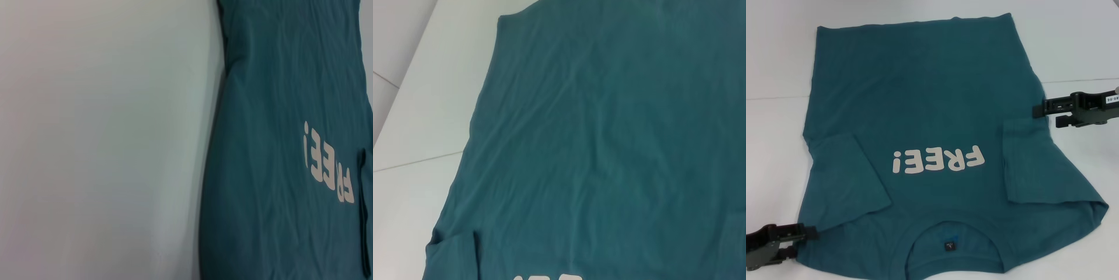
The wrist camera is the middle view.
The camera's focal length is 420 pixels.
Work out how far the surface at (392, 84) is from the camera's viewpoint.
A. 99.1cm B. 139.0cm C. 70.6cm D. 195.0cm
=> A
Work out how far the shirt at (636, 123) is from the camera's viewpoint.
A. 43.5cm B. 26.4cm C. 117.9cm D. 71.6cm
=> A
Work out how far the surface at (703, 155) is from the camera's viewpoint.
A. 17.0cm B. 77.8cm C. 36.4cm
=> C
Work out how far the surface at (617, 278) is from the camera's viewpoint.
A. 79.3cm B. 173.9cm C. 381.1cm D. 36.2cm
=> D
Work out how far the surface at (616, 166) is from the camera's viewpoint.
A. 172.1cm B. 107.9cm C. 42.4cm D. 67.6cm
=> C
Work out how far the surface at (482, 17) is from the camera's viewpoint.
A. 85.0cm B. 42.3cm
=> A
